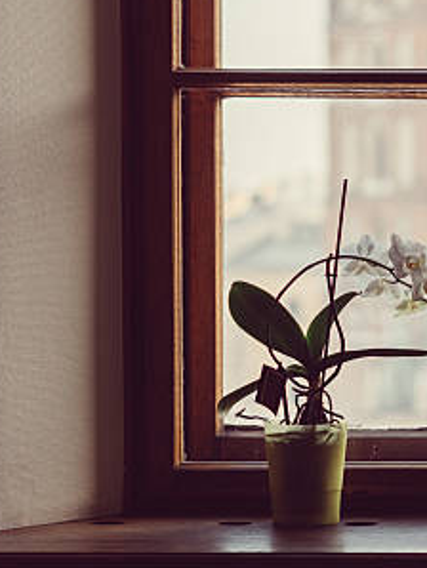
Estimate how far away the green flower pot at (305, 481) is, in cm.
425.4
